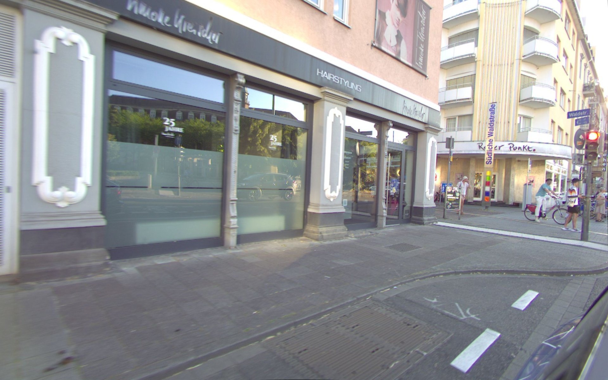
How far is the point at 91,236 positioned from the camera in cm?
400

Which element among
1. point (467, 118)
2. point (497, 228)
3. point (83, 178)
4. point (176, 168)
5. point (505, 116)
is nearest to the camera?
point (83, 178)

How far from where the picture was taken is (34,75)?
11.8 feet

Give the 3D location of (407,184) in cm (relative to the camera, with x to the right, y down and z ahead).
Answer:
(371, -6, 1084)

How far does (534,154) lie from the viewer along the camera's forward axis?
21.9m

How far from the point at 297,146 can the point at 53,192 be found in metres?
4.78

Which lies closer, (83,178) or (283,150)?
(83,178)

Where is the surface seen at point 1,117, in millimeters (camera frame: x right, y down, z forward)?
(-3406, -761, 3591)

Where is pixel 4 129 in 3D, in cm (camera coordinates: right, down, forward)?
(-341, -64, 363)

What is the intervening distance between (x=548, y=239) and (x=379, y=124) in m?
5.57

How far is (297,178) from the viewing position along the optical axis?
710cm

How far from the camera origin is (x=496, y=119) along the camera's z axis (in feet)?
61.0

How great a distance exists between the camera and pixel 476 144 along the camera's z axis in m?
21.7

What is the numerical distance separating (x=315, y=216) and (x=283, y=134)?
1900mm

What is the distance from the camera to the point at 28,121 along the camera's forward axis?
358 cm

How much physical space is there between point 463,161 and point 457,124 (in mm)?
2926

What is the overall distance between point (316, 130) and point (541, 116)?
81.8 ft

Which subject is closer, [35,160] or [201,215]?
[35,160]

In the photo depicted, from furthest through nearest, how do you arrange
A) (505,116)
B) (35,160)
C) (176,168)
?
(505,116) > (176,168) > (35,160)

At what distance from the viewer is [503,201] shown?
76.7 ft

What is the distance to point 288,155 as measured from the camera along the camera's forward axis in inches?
281

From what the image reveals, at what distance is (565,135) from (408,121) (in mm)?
27913

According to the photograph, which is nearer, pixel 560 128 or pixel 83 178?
pixel 83 178
